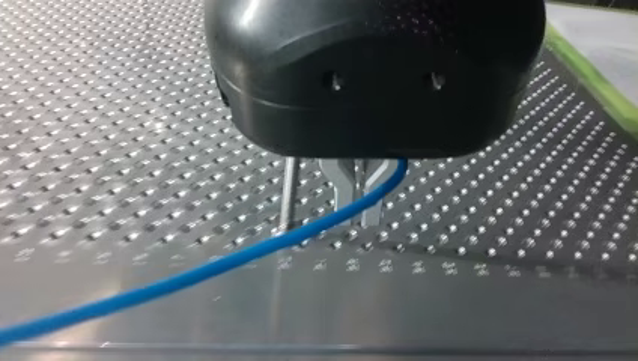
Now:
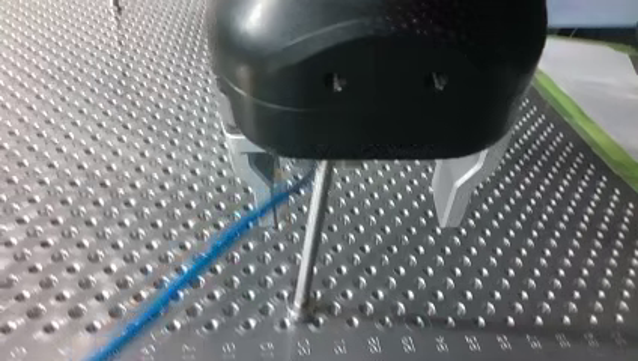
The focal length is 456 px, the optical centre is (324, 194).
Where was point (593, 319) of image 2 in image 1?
[578, 255]
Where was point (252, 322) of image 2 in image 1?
[239, 240]
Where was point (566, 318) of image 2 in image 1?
[550, 253]
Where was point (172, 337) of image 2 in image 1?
[163, 248]
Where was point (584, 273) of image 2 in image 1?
[576, 216]
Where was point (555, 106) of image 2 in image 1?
[571, 68]
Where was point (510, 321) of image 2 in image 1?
[491, 251]
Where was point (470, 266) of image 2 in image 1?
[458, 205]
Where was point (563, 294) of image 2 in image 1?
[551, 232]
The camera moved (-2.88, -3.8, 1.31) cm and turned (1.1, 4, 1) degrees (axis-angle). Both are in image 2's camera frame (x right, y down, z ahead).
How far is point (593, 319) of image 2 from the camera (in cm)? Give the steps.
In image 1: (578, 255)
Lens distortion: small
Without the rotation = (578, 255) rotated by (-1.1, -4, -1) degrees = (539, 258)
Parallax in y = 258 - 319 = -61 px
Pixels from centre = 258 - 194 = 64 px
Depth = (focal length * move down - pixels from centre * move ahead) / parallax = (456 * (-3.8) - 64 * 1.31) / (-61) = (-1732.8 - 83.84) / (-61) = -1816.64 / (-61) = 29.8 cm
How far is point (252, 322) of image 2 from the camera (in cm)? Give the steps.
In image 1: (239, 240)
Lens distortion: small
Without the rotation = (239, 240) rotated by (-1.1, -4, -1) degrees = (206, 251)
Parallax in y = 251 - 322 = -71 px
Pixels from centre = 251 - 194 = 57 px
Depth = (focal length * move down - pixels from centre * move ahead) / parallax = (456 * (-3.8) - 57 * 1.31) / (-71) = (-1732.8 - 74.67) / (-71) = -1807.47 / (-71) = 25.5 cm
